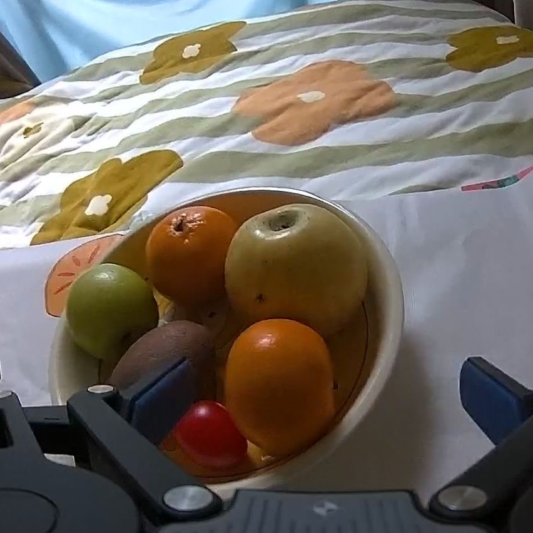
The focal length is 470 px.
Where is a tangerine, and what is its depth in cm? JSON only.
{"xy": [280, 375], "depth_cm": 17.7}
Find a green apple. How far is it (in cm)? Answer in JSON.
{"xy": [110, 304], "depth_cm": 23.1}
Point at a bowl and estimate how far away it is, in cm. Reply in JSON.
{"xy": [364, 352], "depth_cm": 21.9}
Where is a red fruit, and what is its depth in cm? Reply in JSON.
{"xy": [208, 434], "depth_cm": 19.4}
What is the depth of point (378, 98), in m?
0.769
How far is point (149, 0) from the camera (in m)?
1.333
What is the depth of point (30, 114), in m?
1.015
